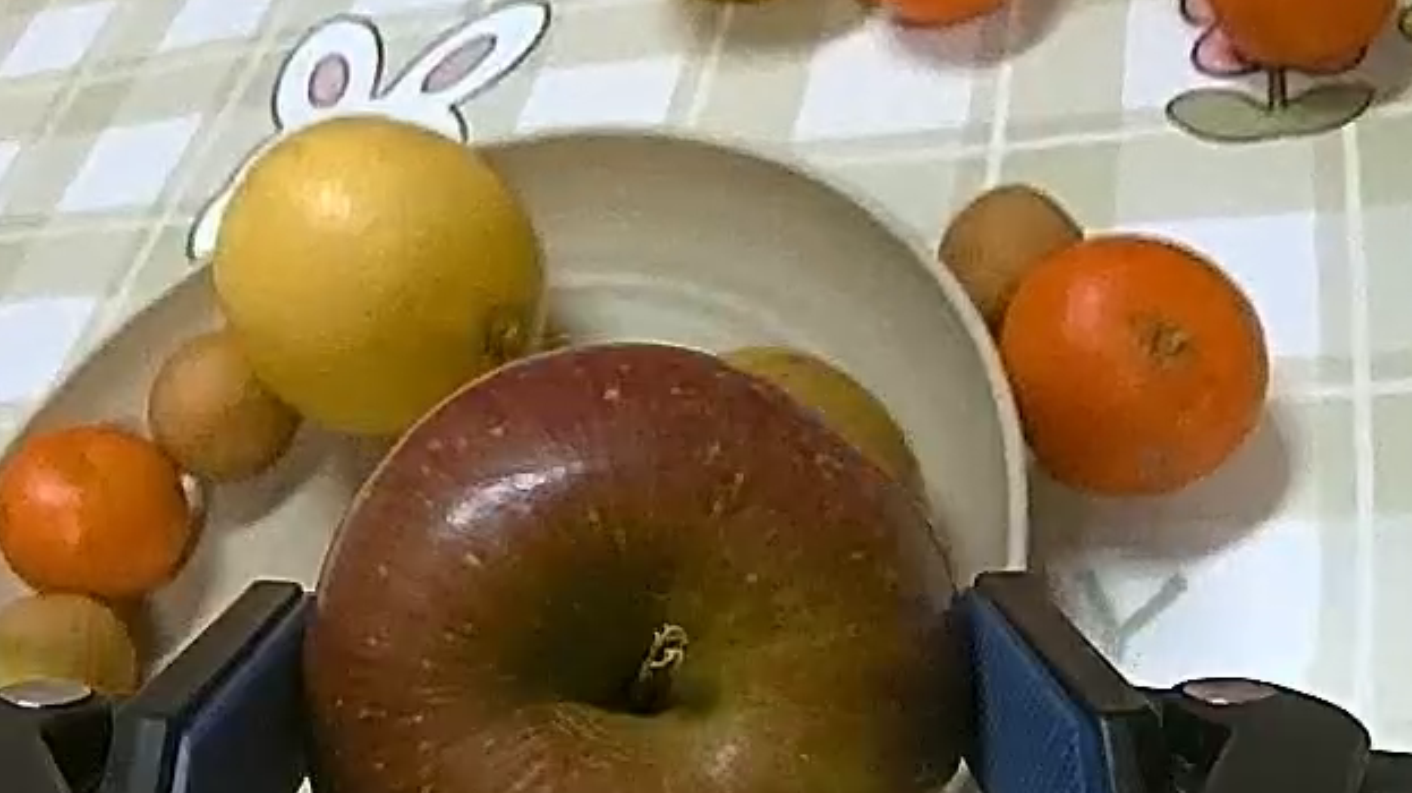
Planning a pinch grasp: is the mandarin located at x=1134, y=361 narrower than the 2.8 inches finger gap?
yes

Measure how far the mandarin located at x=1134, y=361 and the dark red apple located at x=635, y=698 are from each other.
roughly 4.8 inches

ok so the plate located at x=717, y=220 and the mandarin located at x=1134, y=361, which one is further away from the camera in this shot
the plate

For this photo, is the dark red apple located at x=635, y=698 or the small brown fruit located at x=1005, y=250 closer to the camera?
the dark red apple

